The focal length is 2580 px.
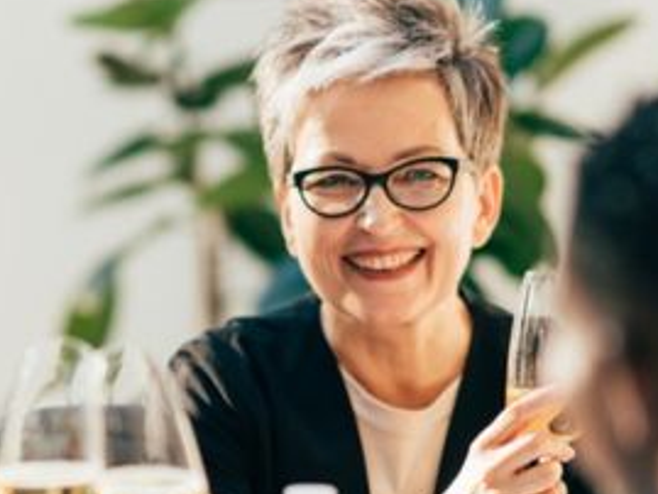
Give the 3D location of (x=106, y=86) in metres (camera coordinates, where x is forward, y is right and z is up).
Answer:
(5.41, -0.47, 0.34)

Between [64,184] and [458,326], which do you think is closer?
[458,326]

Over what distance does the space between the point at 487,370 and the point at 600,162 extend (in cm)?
135

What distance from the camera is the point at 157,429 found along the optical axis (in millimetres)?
1842

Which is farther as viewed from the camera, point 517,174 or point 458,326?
point 517,174

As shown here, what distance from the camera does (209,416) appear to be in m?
2.70

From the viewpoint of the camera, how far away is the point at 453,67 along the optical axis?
2.69 meters

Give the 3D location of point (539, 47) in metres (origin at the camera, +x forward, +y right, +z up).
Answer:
(4.58, 0.37, 0.35)

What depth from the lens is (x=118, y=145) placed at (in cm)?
531

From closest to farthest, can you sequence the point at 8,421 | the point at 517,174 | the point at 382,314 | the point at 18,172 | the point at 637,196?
1. the point at 637,196
2. the point at 8,421
3. the point at 382,314
4. the point at 517,174
5. the point at 18,172

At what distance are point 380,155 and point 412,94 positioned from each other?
0.26ft

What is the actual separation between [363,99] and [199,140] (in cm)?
231

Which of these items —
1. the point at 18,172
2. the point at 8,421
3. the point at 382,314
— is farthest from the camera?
the point at 18,172

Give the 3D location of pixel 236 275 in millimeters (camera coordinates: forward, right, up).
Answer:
(5485, -198, -60)

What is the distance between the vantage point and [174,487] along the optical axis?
1828 mm

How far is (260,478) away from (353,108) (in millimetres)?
405

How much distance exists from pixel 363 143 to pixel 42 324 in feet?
9.57

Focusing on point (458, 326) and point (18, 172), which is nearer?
point (458, 326)

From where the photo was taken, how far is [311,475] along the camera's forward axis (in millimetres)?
2676

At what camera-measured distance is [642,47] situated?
5.44 m

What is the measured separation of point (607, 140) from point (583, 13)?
13.3 feet

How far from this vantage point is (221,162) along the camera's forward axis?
18.1ft

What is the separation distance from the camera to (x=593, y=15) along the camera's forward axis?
543cm
